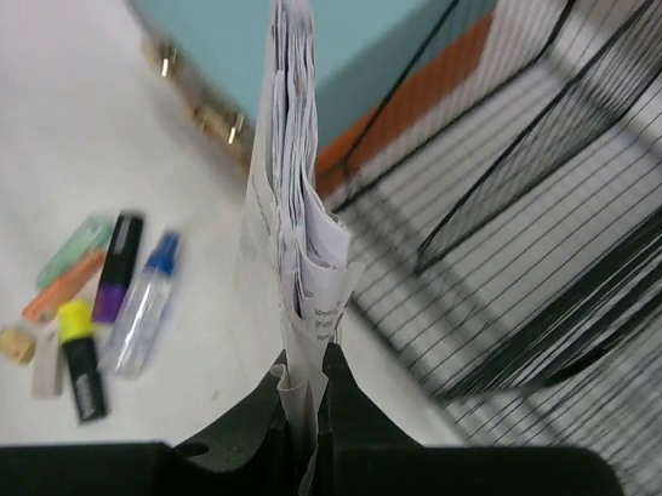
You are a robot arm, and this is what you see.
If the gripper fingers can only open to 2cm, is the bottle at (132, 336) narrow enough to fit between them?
nope
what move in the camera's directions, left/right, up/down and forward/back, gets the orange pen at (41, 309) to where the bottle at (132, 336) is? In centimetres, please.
right: 7.6, then down: 2.3, then forward: 0.8
